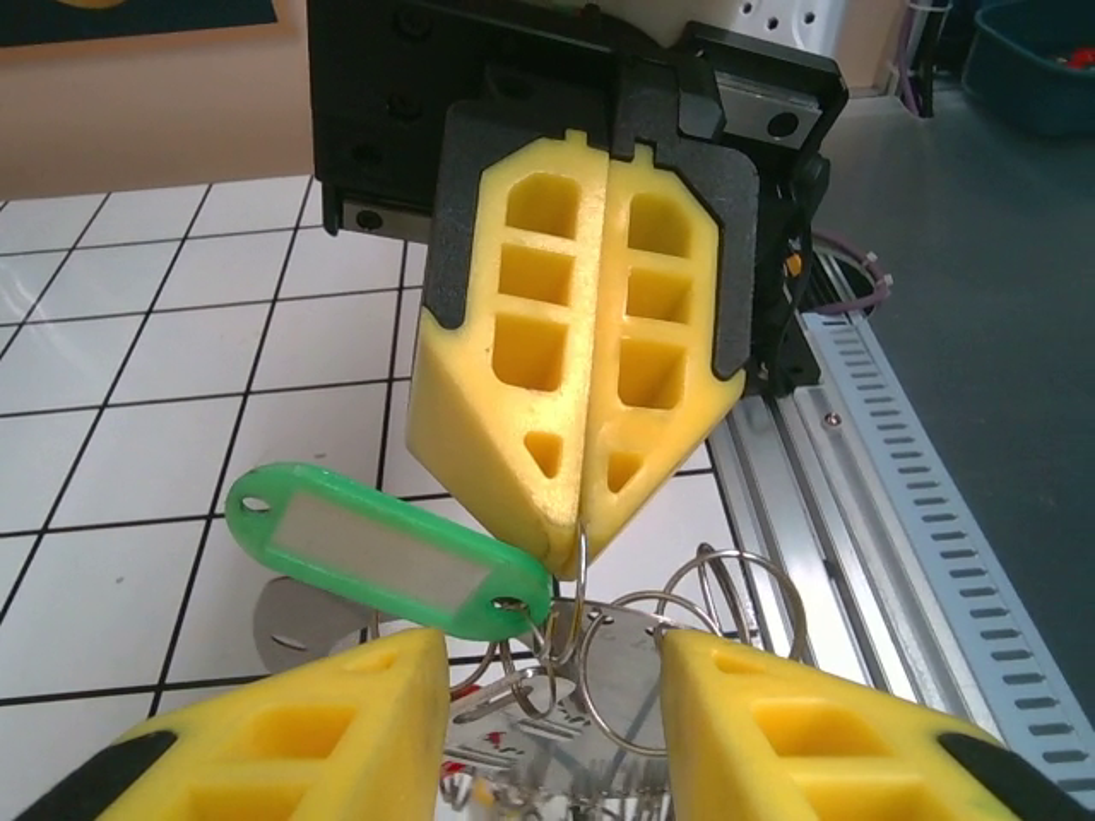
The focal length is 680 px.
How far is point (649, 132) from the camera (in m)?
0.111
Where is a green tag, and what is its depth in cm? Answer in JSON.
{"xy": [320, 529], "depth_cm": 9.1}
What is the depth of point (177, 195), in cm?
64.3
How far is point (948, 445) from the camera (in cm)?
40.1
